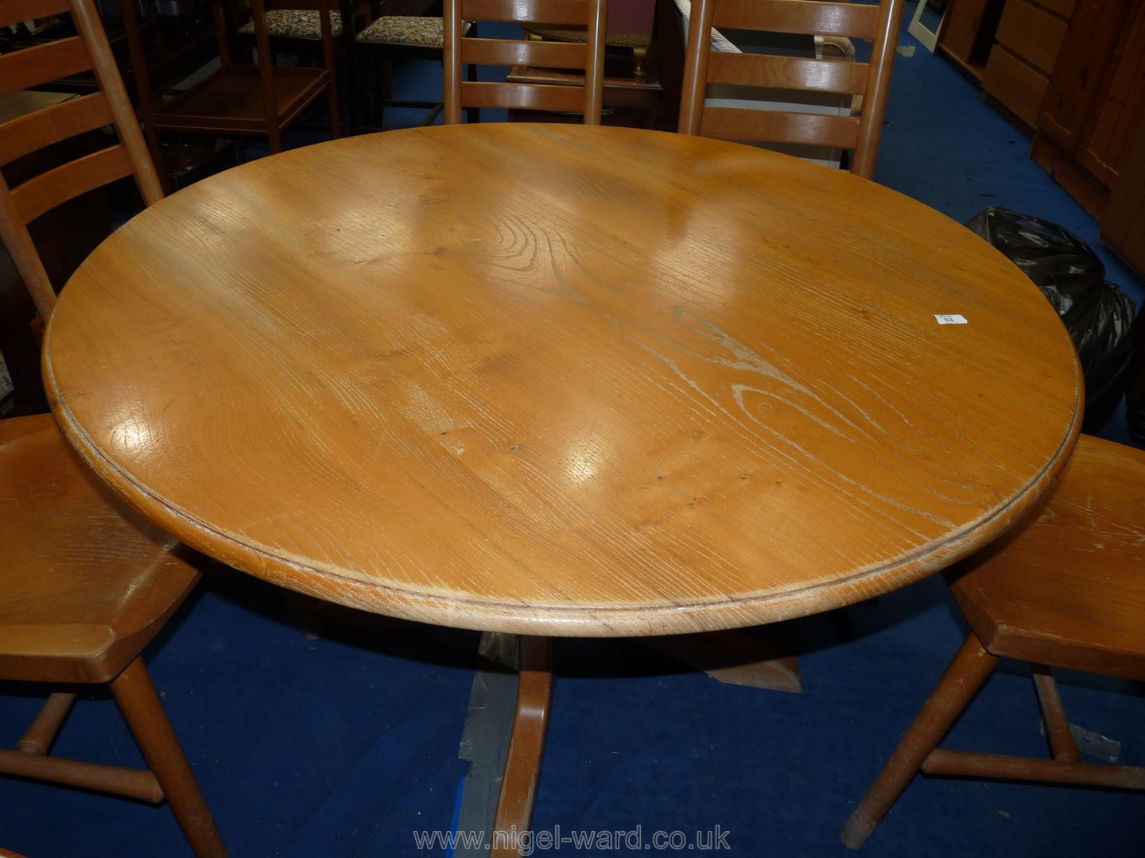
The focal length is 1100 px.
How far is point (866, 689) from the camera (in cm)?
182.0
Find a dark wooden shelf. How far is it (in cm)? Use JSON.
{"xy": [239, 100], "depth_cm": 300.0}
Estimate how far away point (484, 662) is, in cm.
183.2
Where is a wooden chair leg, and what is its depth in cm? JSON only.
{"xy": [921, 737], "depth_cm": 146.6}
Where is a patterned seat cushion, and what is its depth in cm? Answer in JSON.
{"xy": [408, 31], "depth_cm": 337.4}
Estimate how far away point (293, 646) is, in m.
1.85
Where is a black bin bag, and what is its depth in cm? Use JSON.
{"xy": [1072, 300], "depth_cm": 218.5}
